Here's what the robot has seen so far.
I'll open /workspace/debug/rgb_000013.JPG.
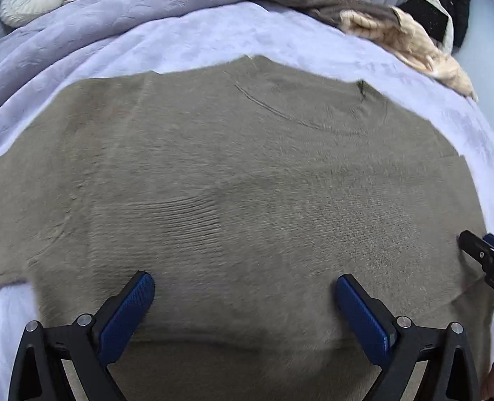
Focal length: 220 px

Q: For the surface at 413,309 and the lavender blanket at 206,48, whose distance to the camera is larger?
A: the lavender blanket at 206,48
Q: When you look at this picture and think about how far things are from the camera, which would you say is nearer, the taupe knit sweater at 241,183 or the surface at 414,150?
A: the taupe knit sweater at 241,183
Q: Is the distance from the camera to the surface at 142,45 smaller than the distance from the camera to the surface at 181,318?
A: no
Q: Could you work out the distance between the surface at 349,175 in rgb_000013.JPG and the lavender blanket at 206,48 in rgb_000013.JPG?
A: 20.4 cm
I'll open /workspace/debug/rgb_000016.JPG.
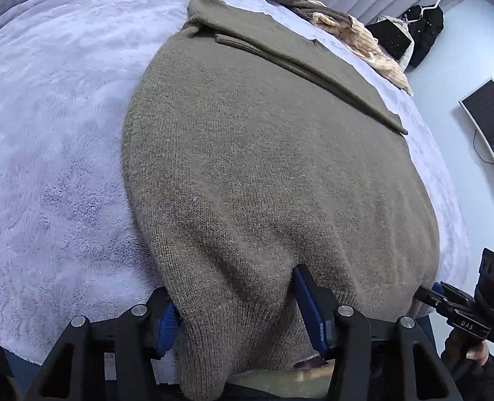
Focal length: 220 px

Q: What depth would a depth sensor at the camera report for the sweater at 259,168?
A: 13.3 cm
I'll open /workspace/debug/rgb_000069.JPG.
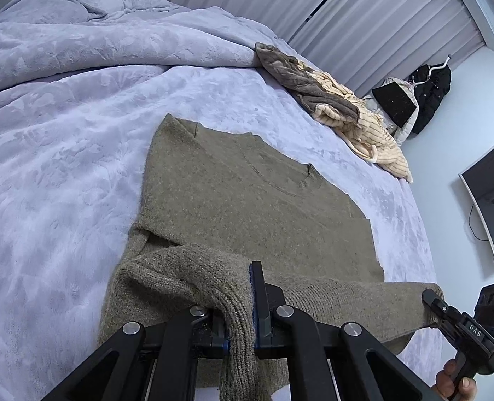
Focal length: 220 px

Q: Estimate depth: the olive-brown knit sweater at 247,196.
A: 28.9 cm
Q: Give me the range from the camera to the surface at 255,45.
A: 57.5 cm
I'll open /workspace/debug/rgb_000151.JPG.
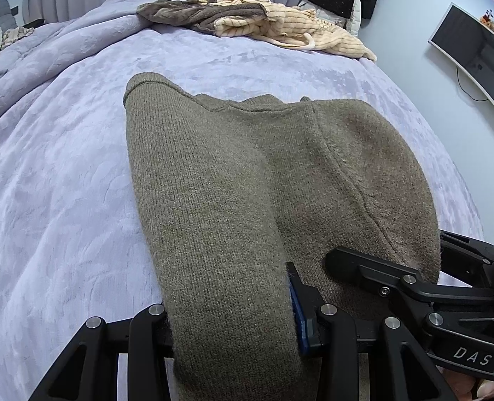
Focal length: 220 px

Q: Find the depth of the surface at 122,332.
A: 6.0 cm
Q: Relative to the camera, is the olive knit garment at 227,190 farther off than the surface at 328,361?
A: yes
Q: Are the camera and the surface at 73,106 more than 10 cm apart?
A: yes
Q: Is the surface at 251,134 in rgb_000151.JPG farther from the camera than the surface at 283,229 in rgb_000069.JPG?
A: no
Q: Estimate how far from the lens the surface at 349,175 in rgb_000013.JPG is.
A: 13.9 cm
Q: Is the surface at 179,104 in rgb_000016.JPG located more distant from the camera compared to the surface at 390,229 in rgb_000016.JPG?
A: no
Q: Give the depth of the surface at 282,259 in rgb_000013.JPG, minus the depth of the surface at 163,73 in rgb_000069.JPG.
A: -25.0 cm
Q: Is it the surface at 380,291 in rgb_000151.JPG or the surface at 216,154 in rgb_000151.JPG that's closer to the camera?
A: the surface at 380,291 in rgb_000151.JPG
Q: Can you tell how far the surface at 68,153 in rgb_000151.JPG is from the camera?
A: 20.7 cm
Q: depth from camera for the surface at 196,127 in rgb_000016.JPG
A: 12.6 cm
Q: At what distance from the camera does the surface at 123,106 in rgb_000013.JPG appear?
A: 14.2 cm
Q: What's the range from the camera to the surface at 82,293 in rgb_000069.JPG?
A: 13.4 cm
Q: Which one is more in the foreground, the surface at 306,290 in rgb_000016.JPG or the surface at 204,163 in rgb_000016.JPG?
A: the surface at 306,290 in rgb_000016.JPG
